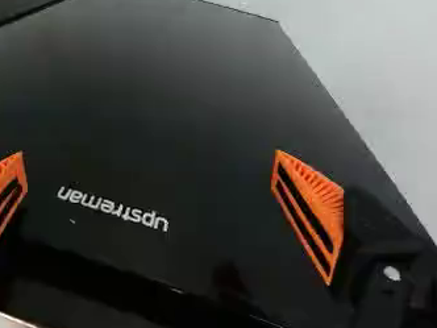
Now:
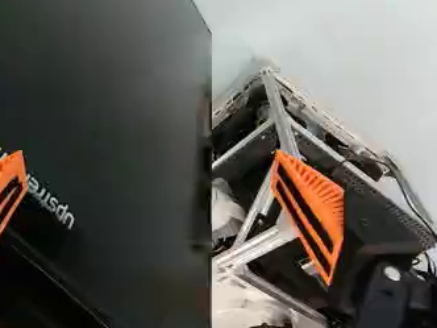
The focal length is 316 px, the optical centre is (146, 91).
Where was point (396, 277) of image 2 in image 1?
on the gripper
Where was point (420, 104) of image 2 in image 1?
[417, 167]
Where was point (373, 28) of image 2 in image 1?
[359, 99]
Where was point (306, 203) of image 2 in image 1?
on the gripper
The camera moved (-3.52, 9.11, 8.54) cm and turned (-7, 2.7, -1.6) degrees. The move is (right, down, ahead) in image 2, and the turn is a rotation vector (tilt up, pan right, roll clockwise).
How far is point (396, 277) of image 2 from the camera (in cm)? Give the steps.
Match in image 1: it moves with the camera, so can't triangulate
Depth by eye ≈ 10.3 cm
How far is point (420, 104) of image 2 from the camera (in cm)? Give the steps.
Match in image 1: (417, 167)
Lens distortion: small
With the camera's turn undone = (417, 167) rotated by (7, -2.7, 1.6) degrees = (385, 132)
Disparity in x = 385 - 420 = -35 px
Pixels from centre = 385 - 146 = 239 px
Depth = (focal length * move right - pixels from centre * move ahead) / disparity = (316 * (-3.52) - 239 * 8.54) / (-35) = (-1112.32 - 2041.06) / (-35) = -3153.38 / (-35) = 90.1 cm
